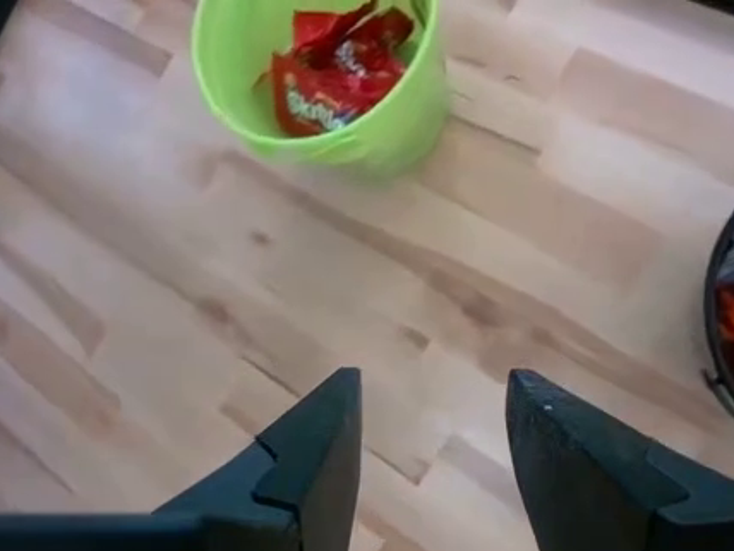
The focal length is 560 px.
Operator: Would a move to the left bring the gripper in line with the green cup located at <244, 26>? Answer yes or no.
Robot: yes
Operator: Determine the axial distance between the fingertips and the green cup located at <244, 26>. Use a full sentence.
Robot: Only counting the approach direction, the green cup located at <244, 26> is forward of the fingertip plane by 29.0 cm.
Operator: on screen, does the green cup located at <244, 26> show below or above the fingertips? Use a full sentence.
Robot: The green cup located at <244, 26> appears above the fingertips in the image.
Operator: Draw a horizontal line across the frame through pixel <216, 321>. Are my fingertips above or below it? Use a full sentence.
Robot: In the frame, the fingertips are below pixel <216, 321>.
